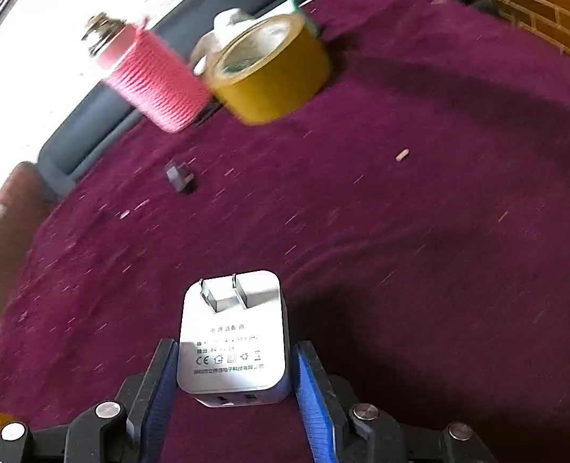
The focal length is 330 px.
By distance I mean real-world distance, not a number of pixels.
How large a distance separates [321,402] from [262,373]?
2.9 cm

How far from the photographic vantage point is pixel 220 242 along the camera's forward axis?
220 mm

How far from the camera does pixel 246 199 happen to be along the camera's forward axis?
23.0 centimetres

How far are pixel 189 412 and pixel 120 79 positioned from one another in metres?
0.35

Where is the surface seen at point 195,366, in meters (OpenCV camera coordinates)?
(-0.032, 0.049, 0.109)

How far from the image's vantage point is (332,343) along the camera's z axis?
138mm

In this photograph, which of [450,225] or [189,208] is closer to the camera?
[450,225]

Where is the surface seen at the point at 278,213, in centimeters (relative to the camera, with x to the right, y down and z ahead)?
(-0.4, -1.1, 20.4)

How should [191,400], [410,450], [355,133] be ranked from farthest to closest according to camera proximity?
1. [355,133]
2. [191,400]
3. [410,450]

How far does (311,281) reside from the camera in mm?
163

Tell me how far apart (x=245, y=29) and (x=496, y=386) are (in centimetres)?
38.6

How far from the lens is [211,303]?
0.391 ft

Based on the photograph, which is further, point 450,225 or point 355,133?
point 355,133

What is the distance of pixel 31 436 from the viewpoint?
0.05 m

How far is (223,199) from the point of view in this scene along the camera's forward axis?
0.804ft

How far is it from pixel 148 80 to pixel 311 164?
0.24 metres

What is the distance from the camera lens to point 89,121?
1249mm

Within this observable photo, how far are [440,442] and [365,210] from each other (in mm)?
121

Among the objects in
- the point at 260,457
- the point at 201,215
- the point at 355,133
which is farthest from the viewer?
the point at 201,215

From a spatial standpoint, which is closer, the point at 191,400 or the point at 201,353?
the point at 201,353

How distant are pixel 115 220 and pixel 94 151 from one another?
4.121 feet

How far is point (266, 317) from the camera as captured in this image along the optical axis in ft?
0.38

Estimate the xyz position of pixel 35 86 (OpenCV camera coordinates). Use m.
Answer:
(-1.268, -0.828, 1.241)
